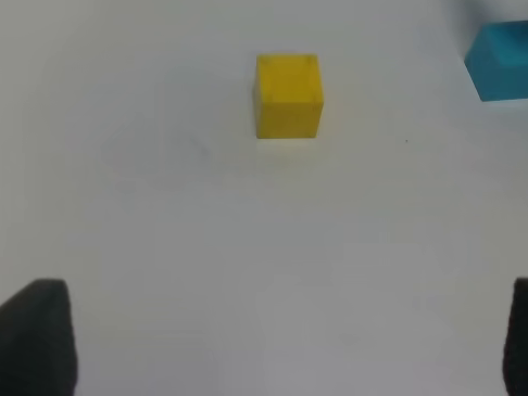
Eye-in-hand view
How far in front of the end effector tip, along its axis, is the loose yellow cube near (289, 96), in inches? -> 11.3 inches ahead.
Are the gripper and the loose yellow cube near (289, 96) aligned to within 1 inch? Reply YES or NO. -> NO
